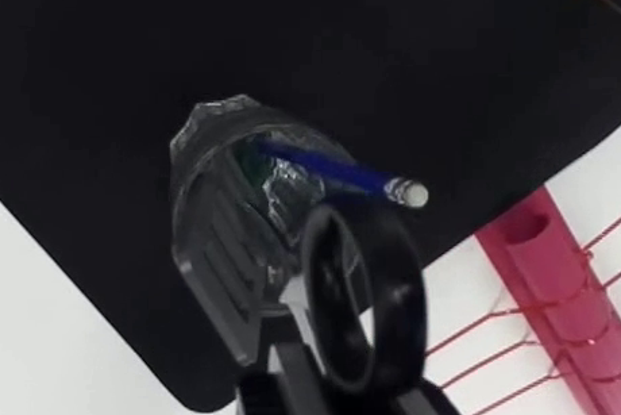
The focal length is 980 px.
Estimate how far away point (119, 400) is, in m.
0.551
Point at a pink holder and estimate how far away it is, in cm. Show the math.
Location: (577, 314)
Edge pixels: (546, 351), (616, 309)
Size in pixels = √((616 - 546)² + (351 - 309)²) = 82 px
Real size ≈ 4.4 cm
Depth = focal length × real size / size in pixels = 980 × 4.4 / 82 = 52.6 cm
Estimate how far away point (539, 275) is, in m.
0.519
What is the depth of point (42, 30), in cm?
46.8
